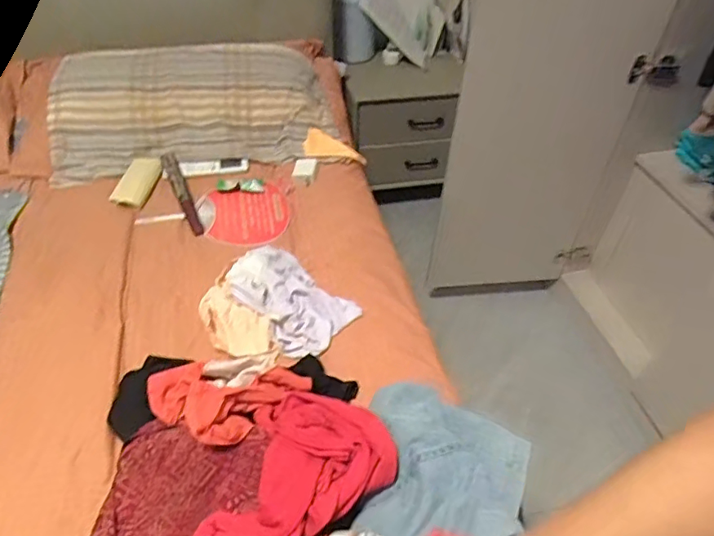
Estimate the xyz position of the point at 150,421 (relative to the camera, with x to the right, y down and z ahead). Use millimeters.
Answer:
(-290, 215, 756)

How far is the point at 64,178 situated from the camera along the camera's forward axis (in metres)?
1.25

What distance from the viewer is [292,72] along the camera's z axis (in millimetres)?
1481

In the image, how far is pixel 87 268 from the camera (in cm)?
105.3

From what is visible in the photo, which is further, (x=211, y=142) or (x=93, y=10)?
(x=93, y=10)

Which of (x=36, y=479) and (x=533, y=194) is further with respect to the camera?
(x=533, y=194)

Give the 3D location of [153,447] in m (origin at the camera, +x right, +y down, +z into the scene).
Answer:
(-0.248, 0.219, 0.657)

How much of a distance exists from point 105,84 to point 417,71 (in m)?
1.05

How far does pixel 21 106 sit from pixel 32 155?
29.1 centimetres

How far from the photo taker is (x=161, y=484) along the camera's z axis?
0.61 m

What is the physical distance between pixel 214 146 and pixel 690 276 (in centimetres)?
136.0

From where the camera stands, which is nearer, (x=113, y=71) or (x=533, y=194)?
(x=113, y=71)

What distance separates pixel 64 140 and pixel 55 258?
0.37 metres

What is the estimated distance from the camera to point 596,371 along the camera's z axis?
1492 millimetres

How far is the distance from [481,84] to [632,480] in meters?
1.20

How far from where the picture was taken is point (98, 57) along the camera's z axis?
1.43m

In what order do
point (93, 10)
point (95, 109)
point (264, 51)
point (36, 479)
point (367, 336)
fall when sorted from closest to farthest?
point (36, 479)
point (367, 336)
point (95, 109)
point (264, 51)
point (93, 10)

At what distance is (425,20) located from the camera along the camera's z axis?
77.11 inches

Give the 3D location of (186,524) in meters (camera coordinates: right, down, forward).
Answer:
(-0.188, 0.282, 0.593)

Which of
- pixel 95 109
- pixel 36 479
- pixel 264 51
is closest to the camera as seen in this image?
pixel 36 479

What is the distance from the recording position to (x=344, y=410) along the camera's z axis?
0.71 m

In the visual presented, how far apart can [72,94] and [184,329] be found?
2.576 ft

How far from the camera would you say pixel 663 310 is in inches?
61.37
